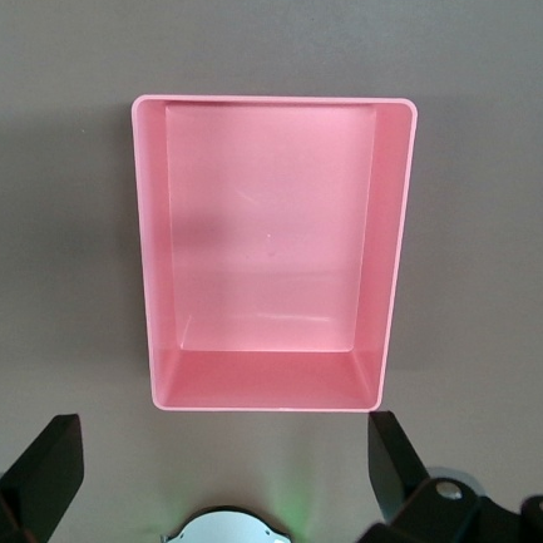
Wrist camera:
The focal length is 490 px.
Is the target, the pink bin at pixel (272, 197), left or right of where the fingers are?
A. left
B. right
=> B
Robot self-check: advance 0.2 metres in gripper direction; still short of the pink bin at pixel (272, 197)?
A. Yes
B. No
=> A
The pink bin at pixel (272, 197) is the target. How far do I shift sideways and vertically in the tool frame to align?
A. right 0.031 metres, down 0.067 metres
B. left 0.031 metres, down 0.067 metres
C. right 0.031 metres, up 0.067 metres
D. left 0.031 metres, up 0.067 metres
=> C
